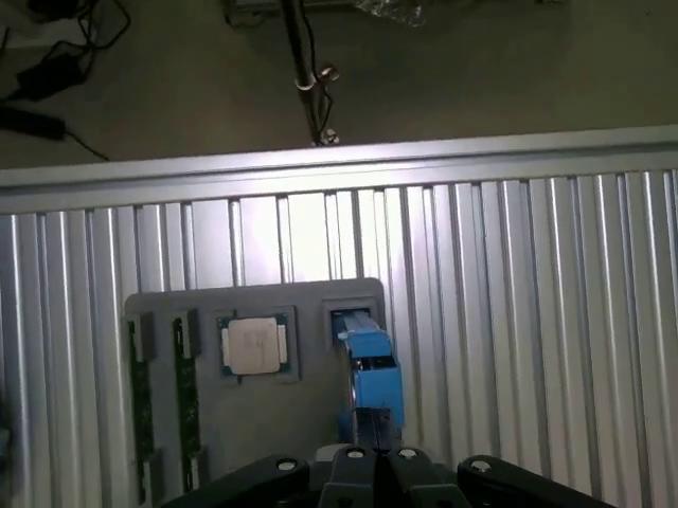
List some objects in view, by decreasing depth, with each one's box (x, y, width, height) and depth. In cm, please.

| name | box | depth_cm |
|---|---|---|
| black power adapter | [13, 54, 74, 47] | 117.9 |
| black power adapter | [0, 106, 67, 35] | 117.7 |
| gray plastic tray | [123, 278, 262, 228] | 32.3 |
| green RAM module | [127, 321, 28, 184] | 30.9 |
| green RAM module | [173, 319, 28, 173] | 30.8 |

